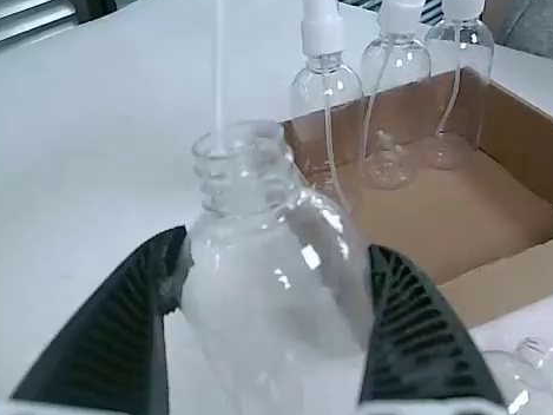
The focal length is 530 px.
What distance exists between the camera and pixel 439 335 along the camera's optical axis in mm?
97

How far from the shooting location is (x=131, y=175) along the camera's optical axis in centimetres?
40.9

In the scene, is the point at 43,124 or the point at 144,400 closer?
the point at 144,400

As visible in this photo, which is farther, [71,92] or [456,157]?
[71,92]

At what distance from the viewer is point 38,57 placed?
608mm

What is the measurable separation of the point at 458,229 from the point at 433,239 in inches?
0.71

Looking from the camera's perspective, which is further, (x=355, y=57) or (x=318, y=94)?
(x=355, y=57)

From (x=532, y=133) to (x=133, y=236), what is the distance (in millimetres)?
261

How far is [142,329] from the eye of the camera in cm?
10.1

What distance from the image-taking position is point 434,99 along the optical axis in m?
0.330

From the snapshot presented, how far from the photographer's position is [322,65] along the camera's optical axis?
28.0 centimetres

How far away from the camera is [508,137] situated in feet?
1.138

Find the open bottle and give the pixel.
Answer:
(268, 284)

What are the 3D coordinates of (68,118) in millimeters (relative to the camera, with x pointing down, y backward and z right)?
(-82, -488, -191)

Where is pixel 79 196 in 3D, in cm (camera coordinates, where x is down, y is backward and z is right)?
(-0.8, -39.5, -14.6)

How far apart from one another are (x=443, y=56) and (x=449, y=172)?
8.7cm

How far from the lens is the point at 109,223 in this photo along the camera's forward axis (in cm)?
36.8
